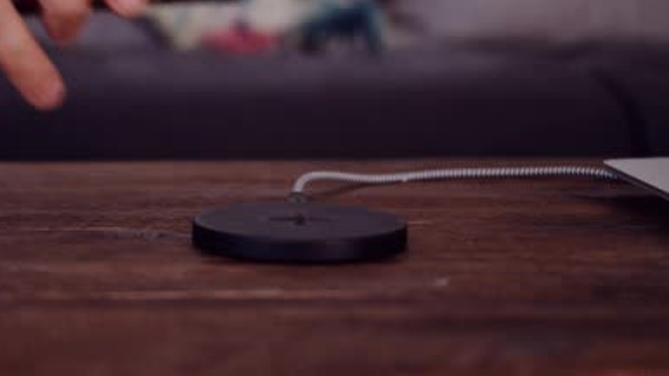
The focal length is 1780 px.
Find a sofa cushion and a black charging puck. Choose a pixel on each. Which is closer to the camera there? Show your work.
Sofa cushion: at (250, 111), depth ≈ 157.1 cm
Black charging puck: at (298, 233), depth ≈ 79.0 cm
Depths: 79.0 < 157.1
Closer to the camera: black charging puck
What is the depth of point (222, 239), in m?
0.788
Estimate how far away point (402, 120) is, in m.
1.570
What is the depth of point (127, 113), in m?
1.562
